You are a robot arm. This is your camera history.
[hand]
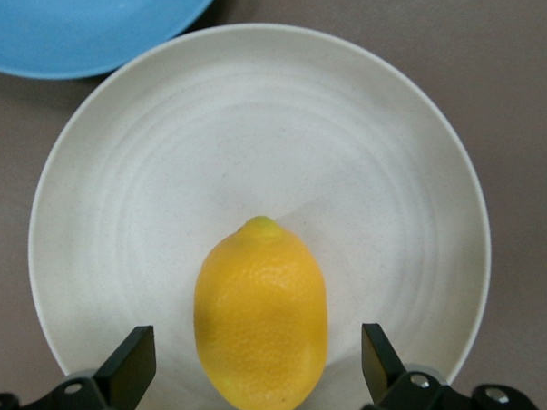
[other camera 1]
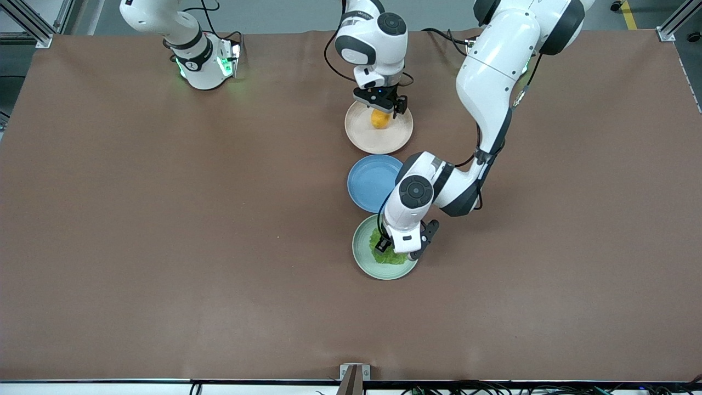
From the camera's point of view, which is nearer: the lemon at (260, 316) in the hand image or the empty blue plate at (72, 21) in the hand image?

The lemon.

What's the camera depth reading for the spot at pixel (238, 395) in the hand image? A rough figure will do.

6 inches.

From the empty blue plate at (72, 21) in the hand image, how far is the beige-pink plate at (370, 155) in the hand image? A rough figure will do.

7 inches.

